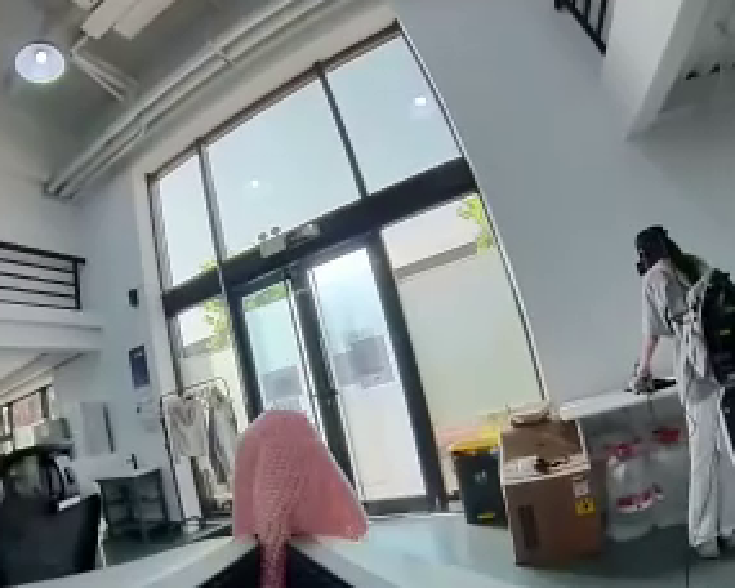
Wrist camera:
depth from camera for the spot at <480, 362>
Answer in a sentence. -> The spot at <480, 362> sits about 296 centimetres away.
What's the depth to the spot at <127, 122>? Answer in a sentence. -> It's roughly 386 centimetres from the lens.
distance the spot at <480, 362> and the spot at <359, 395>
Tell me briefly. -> Straight line: 102 centimetres.
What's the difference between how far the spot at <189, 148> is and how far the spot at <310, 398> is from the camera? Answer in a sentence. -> The spot at <189, 148> is farther by 99 centimetres.
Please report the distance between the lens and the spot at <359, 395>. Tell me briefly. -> 325 centimetres.
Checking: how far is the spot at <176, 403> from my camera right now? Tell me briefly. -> 340 centimetres, roughly.
